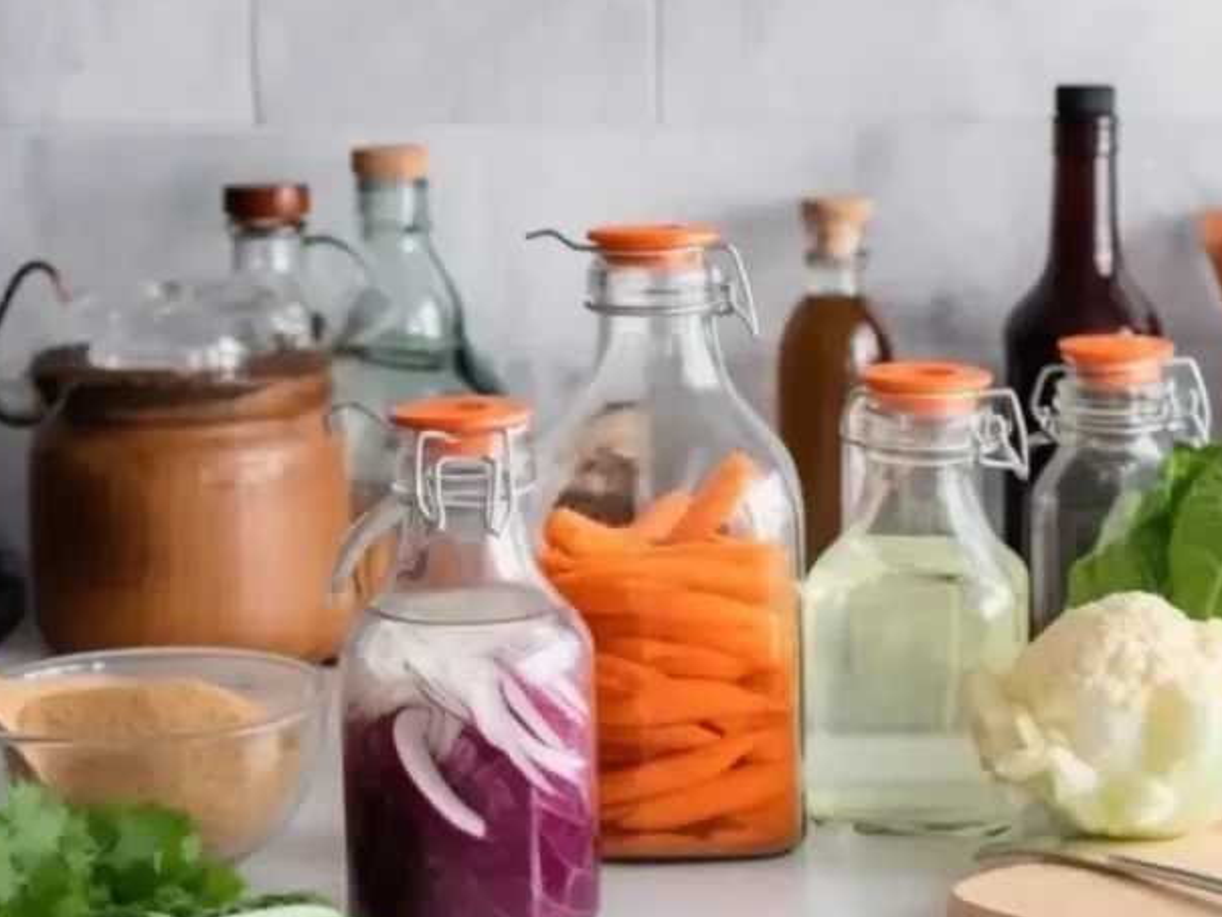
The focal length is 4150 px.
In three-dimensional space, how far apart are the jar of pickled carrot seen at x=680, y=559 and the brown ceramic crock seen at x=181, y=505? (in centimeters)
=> Around 35 centimeters, point to point.
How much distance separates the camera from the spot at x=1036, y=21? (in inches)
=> Depth: 84 inches.
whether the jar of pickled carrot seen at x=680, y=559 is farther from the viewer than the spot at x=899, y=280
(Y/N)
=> N
